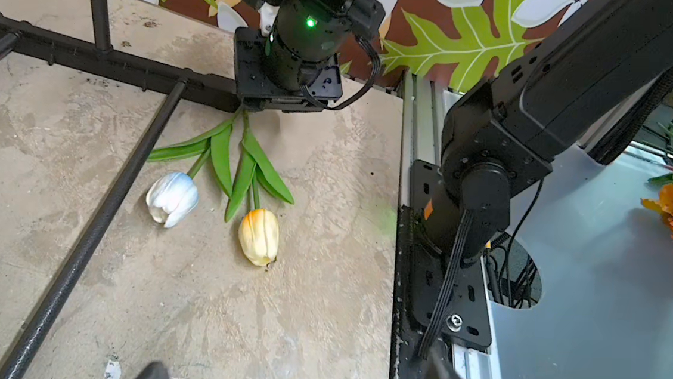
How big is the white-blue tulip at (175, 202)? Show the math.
Actual span ≈ 3.6 cm
Opposite edges: (157, 180), (186, 214)
Apparent span = √((186 − 157)² + (214 − 180)²) = 45 px
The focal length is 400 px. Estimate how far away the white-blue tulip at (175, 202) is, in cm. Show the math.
Depth = focal length × actual span ÷ apparent span = 400 × 3.6 ÷ 45 = 32.0 cm
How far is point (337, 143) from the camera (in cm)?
48.1
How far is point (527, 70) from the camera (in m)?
0.29
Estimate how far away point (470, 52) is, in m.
0.60
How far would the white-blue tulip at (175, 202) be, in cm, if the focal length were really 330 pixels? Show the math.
Depth = focal length × actual span ÷ apparent span = 330 × 3.6 ÷ 45 = 26.4 cm
